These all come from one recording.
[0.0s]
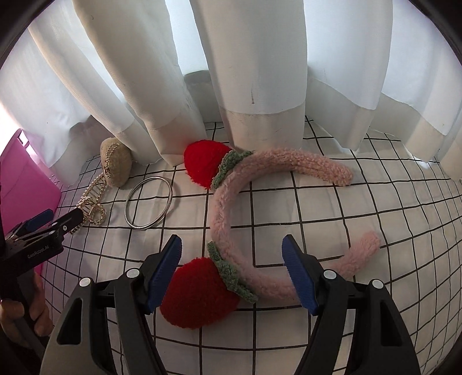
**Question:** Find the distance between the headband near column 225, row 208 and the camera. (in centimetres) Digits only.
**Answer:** 14.7

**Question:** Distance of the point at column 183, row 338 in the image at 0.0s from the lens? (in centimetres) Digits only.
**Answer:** 11.9

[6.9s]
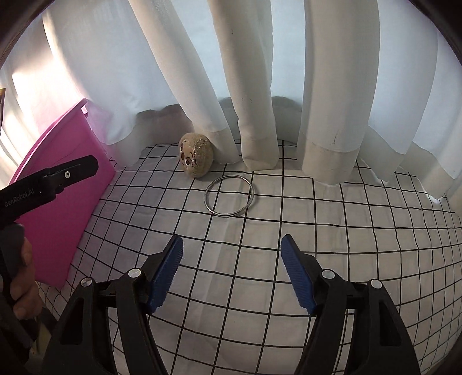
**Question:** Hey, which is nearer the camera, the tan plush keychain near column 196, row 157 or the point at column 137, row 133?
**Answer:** tan plush keychain near column 196, row 157

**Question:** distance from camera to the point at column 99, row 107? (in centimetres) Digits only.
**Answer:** 22.7

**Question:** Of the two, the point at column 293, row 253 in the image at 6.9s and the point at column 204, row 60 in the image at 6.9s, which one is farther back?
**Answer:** point at column 204, row 60 in the image at 6.9s

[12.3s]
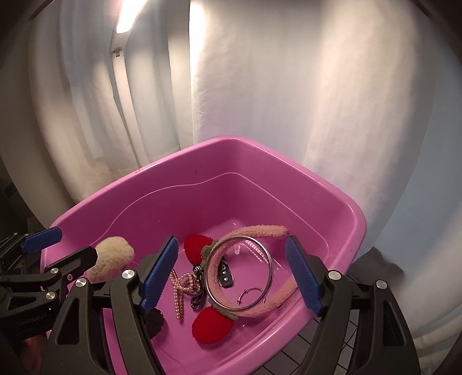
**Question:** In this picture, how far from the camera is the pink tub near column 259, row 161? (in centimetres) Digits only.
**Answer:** 25.6

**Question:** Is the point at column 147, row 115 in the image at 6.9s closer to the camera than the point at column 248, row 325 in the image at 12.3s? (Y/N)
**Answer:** N

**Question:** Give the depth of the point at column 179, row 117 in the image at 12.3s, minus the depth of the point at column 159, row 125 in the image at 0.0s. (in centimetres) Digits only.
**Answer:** 23.3

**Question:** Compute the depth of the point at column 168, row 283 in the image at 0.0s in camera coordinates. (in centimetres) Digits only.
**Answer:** 8.6

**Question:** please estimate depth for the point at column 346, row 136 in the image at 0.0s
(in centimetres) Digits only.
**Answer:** 18.1

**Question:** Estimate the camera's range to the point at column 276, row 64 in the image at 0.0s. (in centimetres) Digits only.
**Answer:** 10.3

